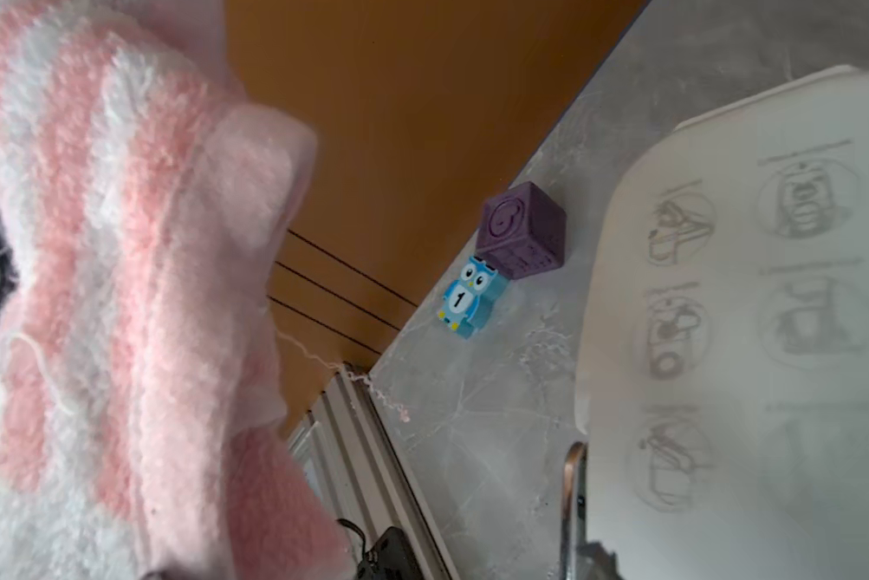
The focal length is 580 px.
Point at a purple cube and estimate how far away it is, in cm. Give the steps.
Pixel: (521, 229)
Edges: (518, 277), (524, 183)
Size in pixels = sqrt((524 - 518)^2 + (277 - 183)^2) = 94 px
Actual size: about 8.0 cm
Depth = focal length * actual size / size in pixels = 580 * 8.0 / 94 = 49.4 cm
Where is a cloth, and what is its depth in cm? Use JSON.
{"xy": [116, 471], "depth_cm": 9.4}
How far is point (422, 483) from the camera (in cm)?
53.4
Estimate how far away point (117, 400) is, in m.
0.094
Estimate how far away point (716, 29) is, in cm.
49.6
